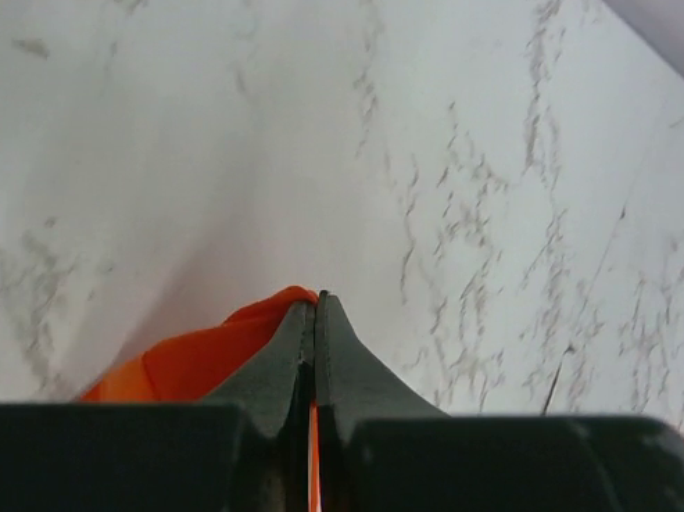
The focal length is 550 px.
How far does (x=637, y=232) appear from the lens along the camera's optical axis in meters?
0.322

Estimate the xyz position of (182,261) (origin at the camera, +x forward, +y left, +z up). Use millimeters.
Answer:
(216, 64, -2)

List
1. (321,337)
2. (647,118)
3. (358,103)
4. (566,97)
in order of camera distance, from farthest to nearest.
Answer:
(647,118) → (566,97) → (358,103) → (321,337)

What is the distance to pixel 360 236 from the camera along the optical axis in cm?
24.7

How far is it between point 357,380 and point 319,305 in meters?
0.048

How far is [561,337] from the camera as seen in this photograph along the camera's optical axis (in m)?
0.305

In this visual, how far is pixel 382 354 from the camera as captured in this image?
10.20 inches

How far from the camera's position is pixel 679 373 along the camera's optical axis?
351mm

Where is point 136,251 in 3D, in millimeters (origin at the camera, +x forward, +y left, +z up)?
(208, 80, 2)

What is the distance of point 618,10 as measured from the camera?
0.302 meters

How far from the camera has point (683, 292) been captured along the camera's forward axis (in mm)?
345

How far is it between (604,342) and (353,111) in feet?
0.663

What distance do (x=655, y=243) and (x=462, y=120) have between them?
0.156 metres

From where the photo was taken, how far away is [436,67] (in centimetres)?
25.4

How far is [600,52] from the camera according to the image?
0.970ft

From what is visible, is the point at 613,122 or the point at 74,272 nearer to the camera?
the point at 74,272

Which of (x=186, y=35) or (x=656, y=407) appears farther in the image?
(x=656, y=407)

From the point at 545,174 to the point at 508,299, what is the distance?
0.225ft

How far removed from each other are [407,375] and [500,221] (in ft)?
0.298

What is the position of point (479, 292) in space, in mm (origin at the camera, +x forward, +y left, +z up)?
(278, -69, -18)

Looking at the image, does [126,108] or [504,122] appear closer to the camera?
[126,108]

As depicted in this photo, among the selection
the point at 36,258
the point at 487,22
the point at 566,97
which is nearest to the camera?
the point at 36,258

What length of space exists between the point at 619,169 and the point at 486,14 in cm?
12.1
